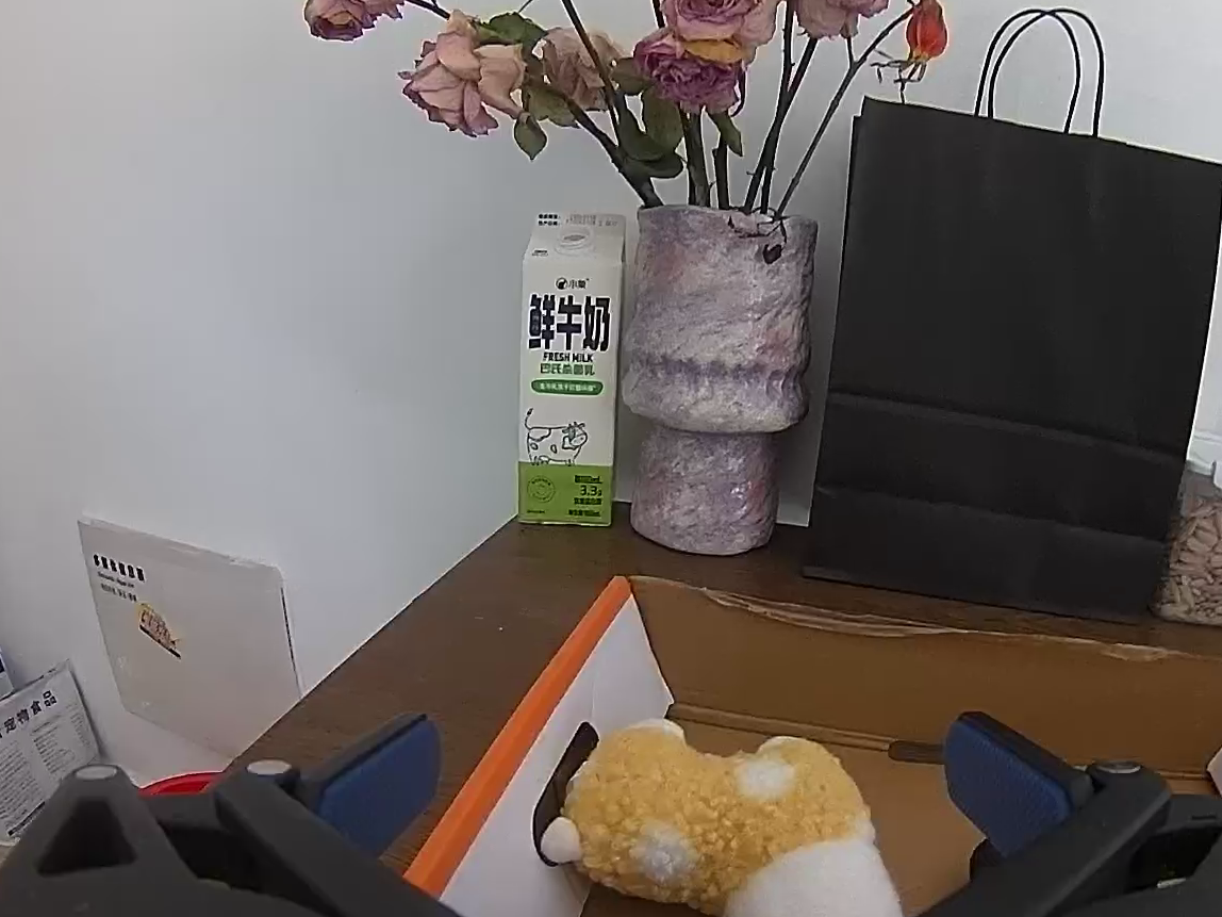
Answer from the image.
object width the milk carton at pixel 571,376 ... 0.072 metres.
the milk carton at pixel 571,376 longest visible dimension ... 0.239 metres.
range to the milk carton at pixel 571,376 ... 0.570 metres.
farther from camera (the open cardboard box at pixel 968,674 vs the black paper bag at pixel 1010,365) ... The black paper bag.
